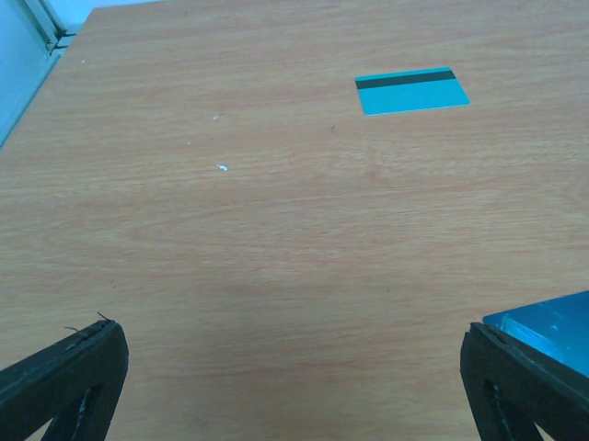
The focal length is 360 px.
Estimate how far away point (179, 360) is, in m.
0.19
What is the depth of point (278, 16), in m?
0.41
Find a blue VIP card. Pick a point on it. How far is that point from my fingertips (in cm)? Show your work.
Where the fingertips would meet: pixel (293, 345), depth ≈ 9.5 cm
Blue VIP card: pixel (411, 91), depth ≈ 30.5 cm
Ahead = object depth − fingertip depth = 30.5 − 9.5 = 21.0 cm
Right of the fingertips ≈ 10.2 cm
Down from the fingertips ≈ -14.2 cm
Distance = √(ahead² + right² + down²) = √(21.0² + 10.2² + (-14.2)²) = 27.3 cm
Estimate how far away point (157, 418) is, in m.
0.18
